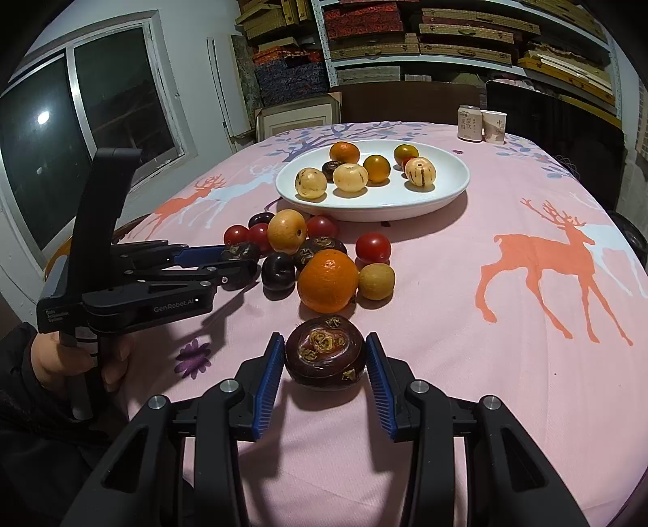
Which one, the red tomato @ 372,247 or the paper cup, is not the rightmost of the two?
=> the red tomato
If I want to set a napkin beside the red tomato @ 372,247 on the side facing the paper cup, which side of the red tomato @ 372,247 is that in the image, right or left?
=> right
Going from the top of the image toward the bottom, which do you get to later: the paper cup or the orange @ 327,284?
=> the orange
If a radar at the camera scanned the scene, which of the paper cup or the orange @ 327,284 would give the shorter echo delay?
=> the orange
